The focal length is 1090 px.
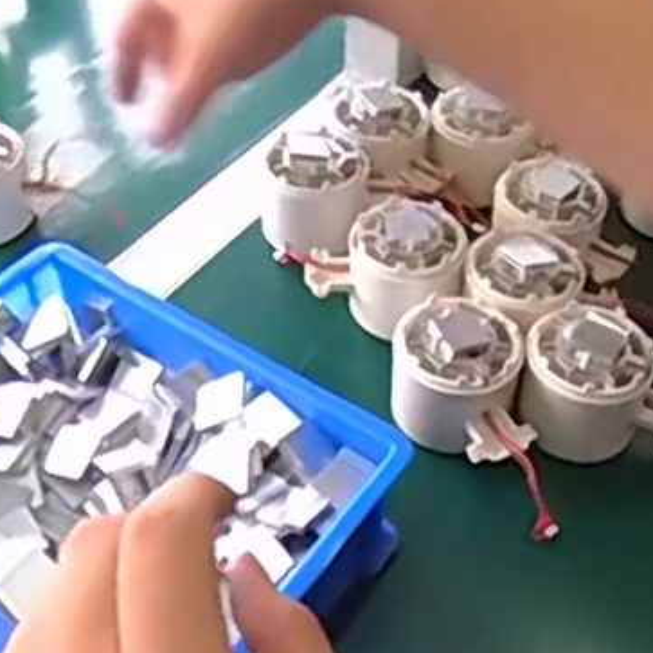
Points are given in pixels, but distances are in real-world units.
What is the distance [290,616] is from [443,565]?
0.505 ft

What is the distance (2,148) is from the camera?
569 mm

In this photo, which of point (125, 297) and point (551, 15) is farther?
point (125, 297)

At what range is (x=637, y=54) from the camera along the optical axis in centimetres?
39.8

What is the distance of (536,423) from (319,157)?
7.02 inches

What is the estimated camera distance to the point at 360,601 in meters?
0.45

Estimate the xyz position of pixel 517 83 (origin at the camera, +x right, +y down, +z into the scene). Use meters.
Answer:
(0.077, -0.098, 0.435)

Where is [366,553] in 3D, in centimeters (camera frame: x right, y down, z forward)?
(1.6, 9.2, 45.3)

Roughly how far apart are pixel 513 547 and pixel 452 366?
8.0cm

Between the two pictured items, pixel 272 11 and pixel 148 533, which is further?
pixel 272 11

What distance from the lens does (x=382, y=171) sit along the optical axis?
1.916 feet

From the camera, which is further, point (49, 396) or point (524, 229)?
point (524, 229)

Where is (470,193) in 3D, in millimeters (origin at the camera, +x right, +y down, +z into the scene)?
(80, -74, 598)

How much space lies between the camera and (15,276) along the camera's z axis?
477 mm

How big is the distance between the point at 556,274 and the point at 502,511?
0.11 metres

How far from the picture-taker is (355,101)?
23.25 inches

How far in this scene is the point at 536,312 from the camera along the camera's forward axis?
1.629 ft

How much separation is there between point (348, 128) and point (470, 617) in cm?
26.4

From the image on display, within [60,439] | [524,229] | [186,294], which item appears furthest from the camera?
[186,294]

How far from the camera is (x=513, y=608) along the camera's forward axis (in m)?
0.45

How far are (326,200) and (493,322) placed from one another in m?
0.11

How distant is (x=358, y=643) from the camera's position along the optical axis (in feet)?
1.44

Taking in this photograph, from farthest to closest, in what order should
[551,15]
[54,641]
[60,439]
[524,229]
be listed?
[524,229]
[60,439]
[551,15]
[54,641]
